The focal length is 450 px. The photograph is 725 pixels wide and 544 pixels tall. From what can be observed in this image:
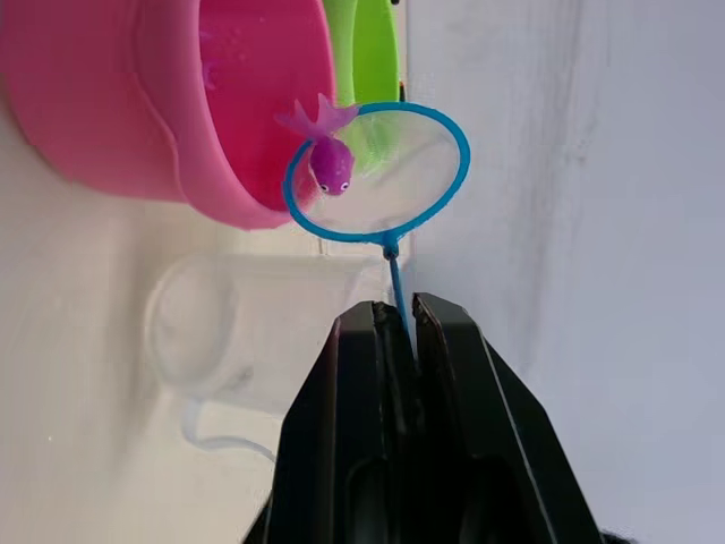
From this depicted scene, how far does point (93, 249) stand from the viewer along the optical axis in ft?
0.699

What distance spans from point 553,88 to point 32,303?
2.362 feet

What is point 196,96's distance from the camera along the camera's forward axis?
136 millimetres

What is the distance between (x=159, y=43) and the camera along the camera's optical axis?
0.125 meters

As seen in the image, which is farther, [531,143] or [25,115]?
[531,143]

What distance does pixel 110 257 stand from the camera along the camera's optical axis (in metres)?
0.223

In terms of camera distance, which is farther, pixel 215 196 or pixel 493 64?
pixel 493 64

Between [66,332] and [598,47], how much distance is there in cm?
72.6

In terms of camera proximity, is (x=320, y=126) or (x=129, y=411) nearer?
(x=320, y=126)

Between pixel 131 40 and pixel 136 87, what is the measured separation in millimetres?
13

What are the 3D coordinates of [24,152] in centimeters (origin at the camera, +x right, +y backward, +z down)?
(-13.3, -17.2, -4.6)

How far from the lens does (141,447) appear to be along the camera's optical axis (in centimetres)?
25.3

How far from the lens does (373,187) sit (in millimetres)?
174

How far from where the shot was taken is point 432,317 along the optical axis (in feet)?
0.250

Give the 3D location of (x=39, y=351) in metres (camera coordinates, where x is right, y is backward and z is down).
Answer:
(-0.142, -0.192, 0.036)

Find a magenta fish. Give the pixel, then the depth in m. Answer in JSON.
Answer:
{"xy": [330, 158], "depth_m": 0.174}

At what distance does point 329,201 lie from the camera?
0.570 ft

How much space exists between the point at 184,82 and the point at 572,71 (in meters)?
0.686
